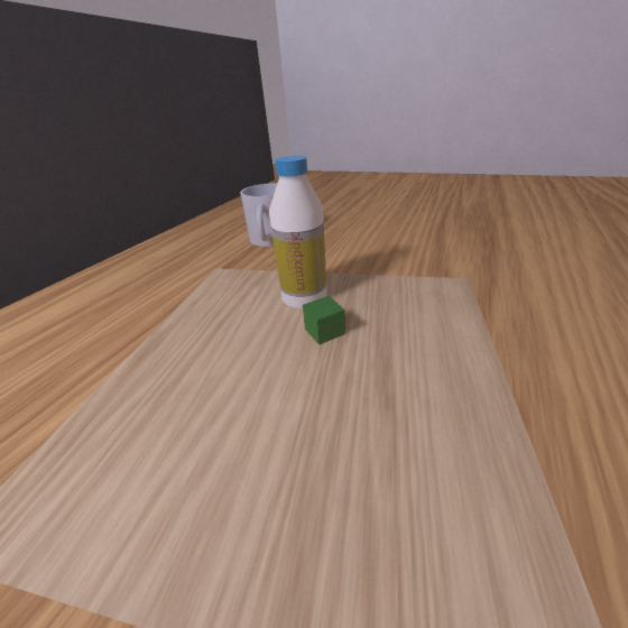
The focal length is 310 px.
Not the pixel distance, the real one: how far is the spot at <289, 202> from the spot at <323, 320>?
11.6 cm
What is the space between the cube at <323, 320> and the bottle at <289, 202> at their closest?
3.2 cm
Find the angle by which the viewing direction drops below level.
35°
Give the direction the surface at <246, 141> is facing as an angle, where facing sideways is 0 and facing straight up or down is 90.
0°
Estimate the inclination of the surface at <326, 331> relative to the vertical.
0°
